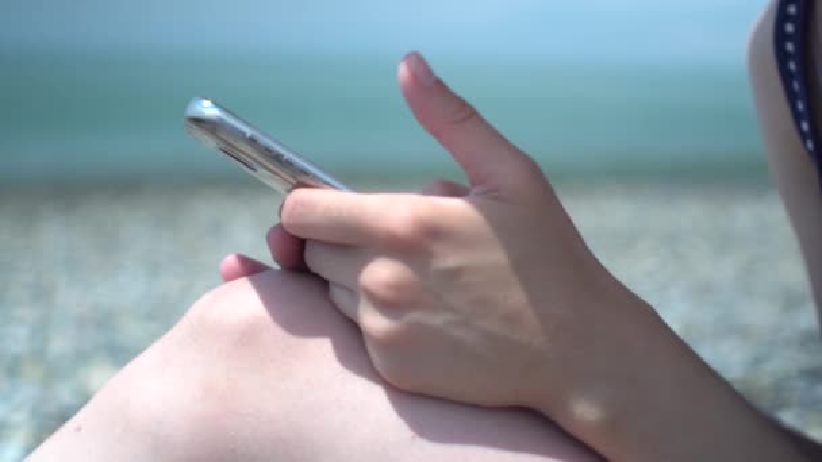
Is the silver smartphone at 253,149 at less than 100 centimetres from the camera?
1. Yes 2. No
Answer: 1
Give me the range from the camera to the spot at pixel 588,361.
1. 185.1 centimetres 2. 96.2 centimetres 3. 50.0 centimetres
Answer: 3
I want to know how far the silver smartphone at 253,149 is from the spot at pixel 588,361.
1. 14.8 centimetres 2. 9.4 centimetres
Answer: 1
